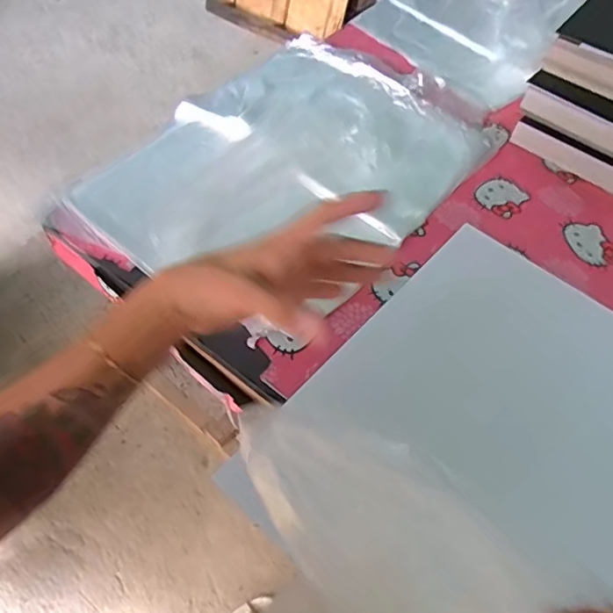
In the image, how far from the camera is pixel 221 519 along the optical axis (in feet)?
4.569

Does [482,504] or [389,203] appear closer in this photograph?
[482,504]

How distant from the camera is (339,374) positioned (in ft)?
2.126

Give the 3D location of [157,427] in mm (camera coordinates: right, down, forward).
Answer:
(-406, 330, 1485)

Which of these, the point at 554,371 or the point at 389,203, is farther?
the point at 389,203

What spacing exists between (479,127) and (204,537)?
1145mm

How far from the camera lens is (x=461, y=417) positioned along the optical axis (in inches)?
24.89

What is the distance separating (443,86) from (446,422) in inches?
26.54

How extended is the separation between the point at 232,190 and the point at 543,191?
0.499m

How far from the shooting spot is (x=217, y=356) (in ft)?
2.177

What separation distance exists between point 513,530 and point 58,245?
2.304 feet

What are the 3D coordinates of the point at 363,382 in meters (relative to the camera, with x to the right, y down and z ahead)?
(0.067, 0.090, 0.644)

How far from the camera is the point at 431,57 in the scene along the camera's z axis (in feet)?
3.692

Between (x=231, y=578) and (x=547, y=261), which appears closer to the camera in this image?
(x=547, y=261)

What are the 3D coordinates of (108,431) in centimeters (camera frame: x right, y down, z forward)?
(-54.1, 34.2, 148.7)

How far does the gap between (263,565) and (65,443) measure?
1102 millimetres

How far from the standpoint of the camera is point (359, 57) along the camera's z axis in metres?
1.063

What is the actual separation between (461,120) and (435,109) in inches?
2.04

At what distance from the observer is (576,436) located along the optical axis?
0.605 metres

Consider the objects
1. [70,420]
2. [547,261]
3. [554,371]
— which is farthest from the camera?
[547,261]

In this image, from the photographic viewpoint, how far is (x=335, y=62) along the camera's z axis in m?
1.061

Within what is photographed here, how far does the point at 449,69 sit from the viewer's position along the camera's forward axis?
3.610 ft

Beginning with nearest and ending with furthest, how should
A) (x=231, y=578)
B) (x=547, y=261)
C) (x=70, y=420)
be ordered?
(x=70, y=420), (x=547, y=261), (x=231, y=578)
